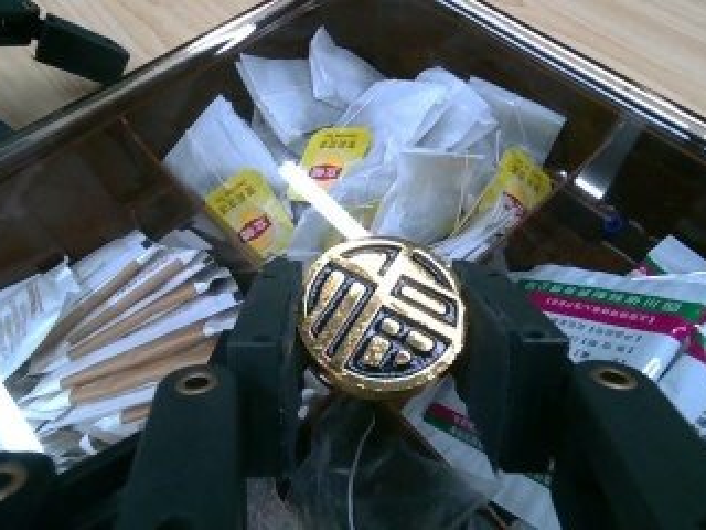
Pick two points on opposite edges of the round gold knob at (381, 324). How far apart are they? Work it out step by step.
True size ≈ 3.0 cm
Edge pixels: (381, 237), (381, 394)
Size in pixels = 394 - 237 = 157 px
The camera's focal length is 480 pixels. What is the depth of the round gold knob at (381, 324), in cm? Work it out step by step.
Distance = focal length * true size / size in pixels = 480 * 3.0 / 157 = 9.2 cm
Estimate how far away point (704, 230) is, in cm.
16.1
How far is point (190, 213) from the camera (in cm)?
17.6
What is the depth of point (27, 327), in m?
0.15
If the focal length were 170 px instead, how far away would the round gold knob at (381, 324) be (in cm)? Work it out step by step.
Distance = focal length * true size / size in pixels = 170 * 3.0 / 157 = 3.2 cm
